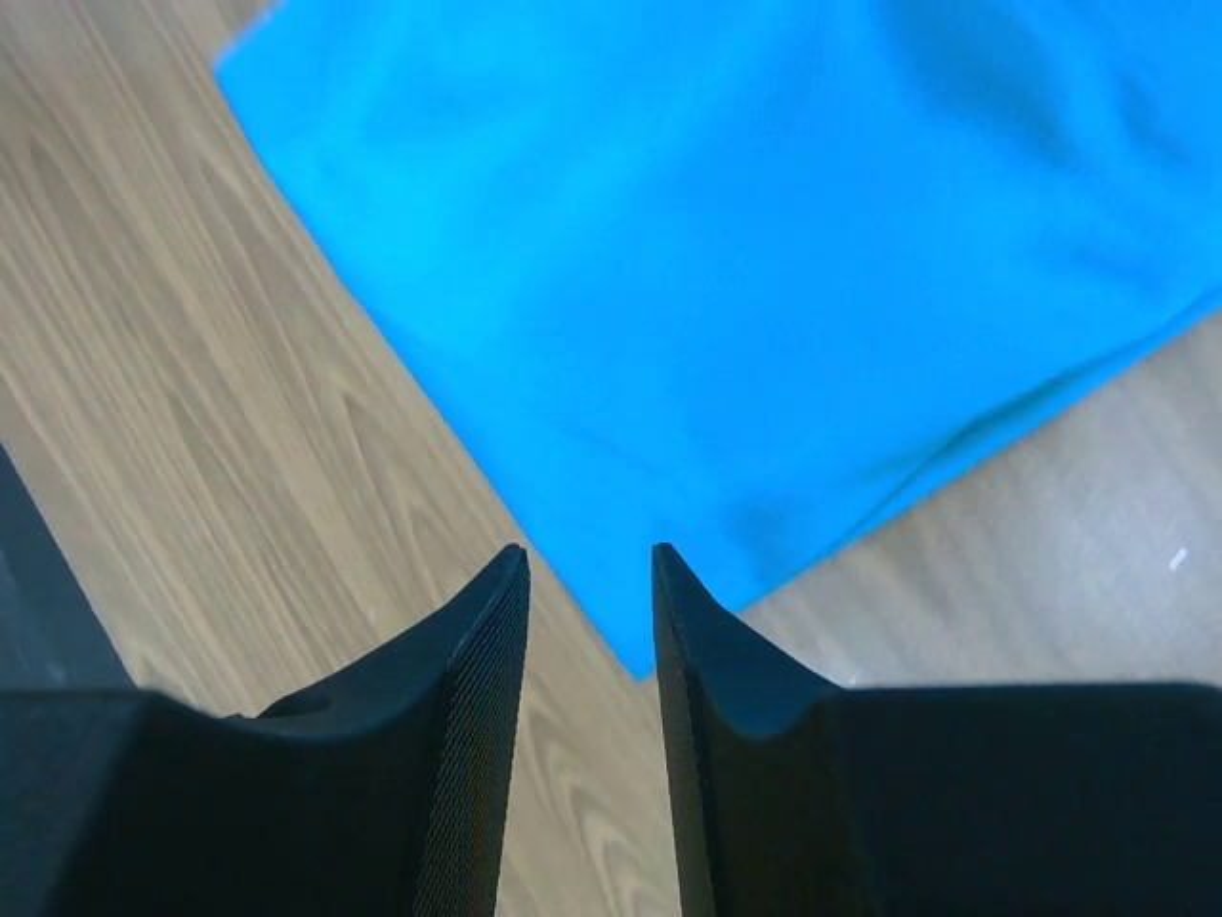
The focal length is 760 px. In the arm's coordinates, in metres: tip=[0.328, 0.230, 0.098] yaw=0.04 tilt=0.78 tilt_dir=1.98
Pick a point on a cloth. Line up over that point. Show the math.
Cloth: pixel (728, 272)
Going straight down, the gripper lands at: (690, 488)
Gap right in the picture ≈ 0.012 m
Gap up in the picture ≈ 0.061 m
Picture right, in the arm's axes = (cos(yaw), sin(yaw)) = (cos(0.04), sin(0.04)) = (0.999, 0.040)
Picture up, in the arm's axes = (-sin(yaw), cos(yaw)) = (-0.040, 0.999)
Move = gap right × picture right + gap up × picture up = 0.012 × (0.999, 0.040) + 0.061 × (-0.040, 0.999) = (0.010, 0.061) m
New position = tip + move = (0.328, 0.230) + (0.010, 0.061) = (0.338, 0.291) m
Length of the move = √(0.010² + 0.061²) = 0.062 m
Lined up to begin with (within 0.02 m)? 0.062 ≥ 0.02, so no
